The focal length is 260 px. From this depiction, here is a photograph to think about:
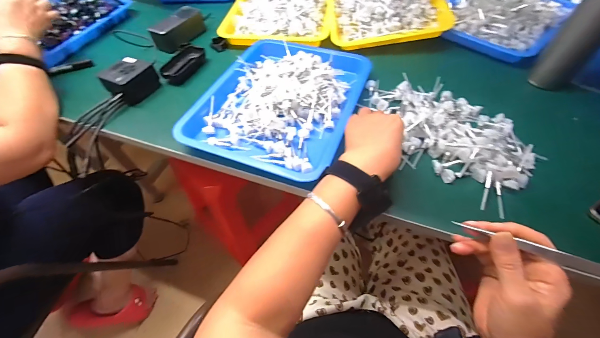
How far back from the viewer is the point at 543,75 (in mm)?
506

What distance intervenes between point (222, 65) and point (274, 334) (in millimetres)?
567

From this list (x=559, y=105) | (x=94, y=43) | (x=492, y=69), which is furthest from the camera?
(x=94, y=43)

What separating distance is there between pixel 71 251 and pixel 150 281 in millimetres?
420

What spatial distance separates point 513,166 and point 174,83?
62.0 cm

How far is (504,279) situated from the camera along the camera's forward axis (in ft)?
0.78

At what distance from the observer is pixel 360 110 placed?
1.281ft

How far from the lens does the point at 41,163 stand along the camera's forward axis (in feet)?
1.62

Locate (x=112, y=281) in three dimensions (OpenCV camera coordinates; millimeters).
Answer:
(-586, 352, 811)

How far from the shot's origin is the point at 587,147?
1.642ft

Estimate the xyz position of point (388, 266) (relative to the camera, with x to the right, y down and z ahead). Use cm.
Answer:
(19.1, 21.0, 56.0)

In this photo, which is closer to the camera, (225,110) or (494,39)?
(225,110)

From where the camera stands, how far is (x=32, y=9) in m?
0.52

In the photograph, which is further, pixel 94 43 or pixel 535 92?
pixel 94 43

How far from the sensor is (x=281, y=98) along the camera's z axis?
0.44 m

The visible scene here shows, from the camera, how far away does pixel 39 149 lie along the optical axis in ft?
1.57

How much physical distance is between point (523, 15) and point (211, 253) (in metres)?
1.22

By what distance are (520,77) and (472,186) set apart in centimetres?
35.1

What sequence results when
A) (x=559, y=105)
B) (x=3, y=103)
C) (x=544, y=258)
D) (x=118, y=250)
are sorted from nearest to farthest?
(x=544, y=258), (x=3, y=103), (x=559, y=105), (x=118, y=250)

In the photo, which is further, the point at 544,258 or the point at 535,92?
the point at 535,92

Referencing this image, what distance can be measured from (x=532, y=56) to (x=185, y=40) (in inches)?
29.75

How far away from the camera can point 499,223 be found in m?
0.26

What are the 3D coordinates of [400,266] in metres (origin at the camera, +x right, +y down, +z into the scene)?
(0.212, 0.206, 0.550)
